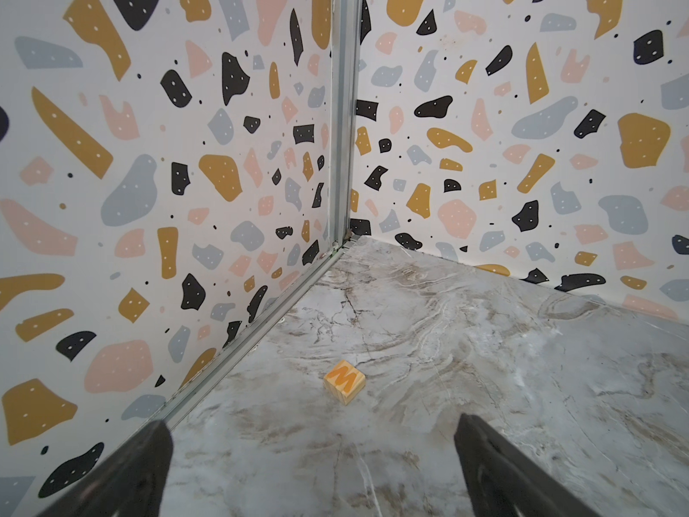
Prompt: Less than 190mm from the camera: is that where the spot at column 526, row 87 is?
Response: No

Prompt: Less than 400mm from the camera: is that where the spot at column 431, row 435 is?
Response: Yes

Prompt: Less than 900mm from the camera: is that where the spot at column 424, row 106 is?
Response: Yes

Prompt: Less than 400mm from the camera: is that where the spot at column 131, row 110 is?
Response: Yes

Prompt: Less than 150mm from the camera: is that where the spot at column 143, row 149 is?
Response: No

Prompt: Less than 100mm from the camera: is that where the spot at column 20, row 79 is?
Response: No

